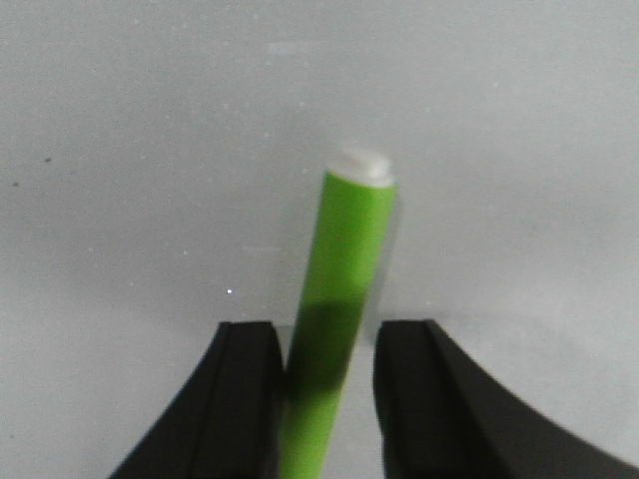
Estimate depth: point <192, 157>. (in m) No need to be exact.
I'd estimate 0.12 m.
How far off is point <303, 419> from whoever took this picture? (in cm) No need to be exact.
It's 13 cm away.
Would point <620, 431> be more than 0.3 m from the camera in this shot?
Nope.
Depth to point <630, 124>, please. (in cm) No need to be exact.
About 11 cm.
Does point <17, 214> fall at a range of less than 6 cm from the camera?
Nope.
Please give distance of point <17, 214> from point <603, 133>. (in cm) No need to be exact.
~14 cm
